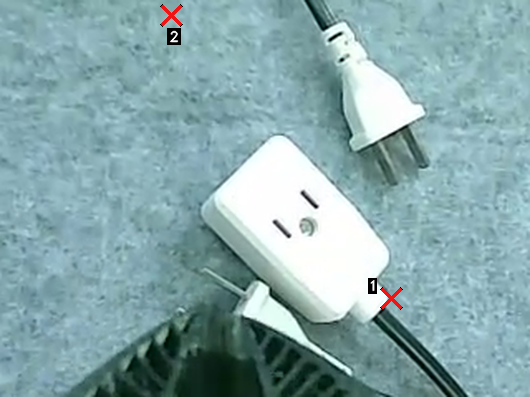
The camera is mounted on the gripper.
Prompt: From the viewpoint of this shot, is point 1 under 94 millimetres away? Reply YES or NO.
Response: NO.

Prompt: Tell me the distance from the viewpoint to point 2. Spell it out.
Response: Two hundred thirty-four millimetres.

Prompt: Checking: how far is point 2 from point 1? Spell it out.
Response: One hundred twelve millimetres.

